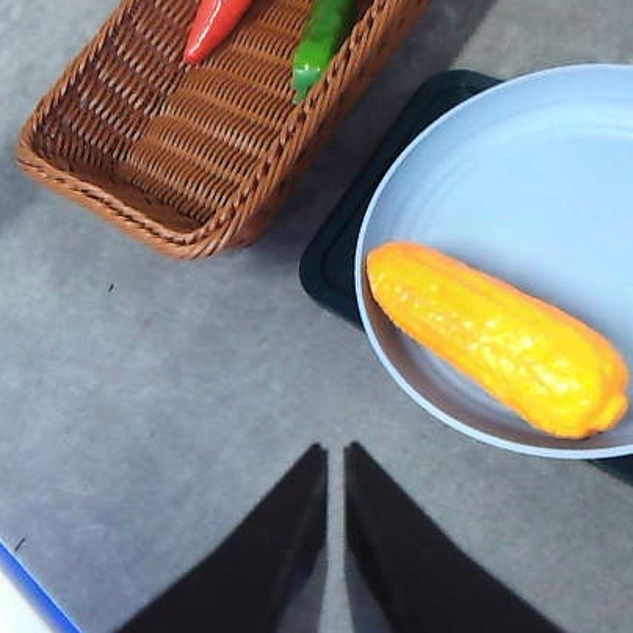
Query: Which one is closer up, the corn @ x=495, y=334 or the wicker basket @ x=196, y=126? Reply in plain English.
Result: The corn is closest.
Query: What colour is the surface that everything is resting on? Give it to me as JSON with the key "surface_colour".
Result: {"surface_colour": "grey"}
Query: Does the corn @ x=495, y=334 measure wider than 0.8 inches across?
Result: yes
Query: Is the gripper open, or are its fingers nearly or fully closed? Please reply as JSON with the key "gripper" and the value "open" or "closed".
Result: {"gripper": "closed"}
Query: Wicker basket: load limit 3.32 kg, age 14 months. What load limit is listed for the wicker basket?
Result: 3.32 kg
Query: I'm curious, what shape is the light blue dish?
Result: The light blue dish is round.
Query: how long the corn @ x=495, y=334 is? Report lengths in inches. Reply in plain English.
Result: I'd say 5 inches.
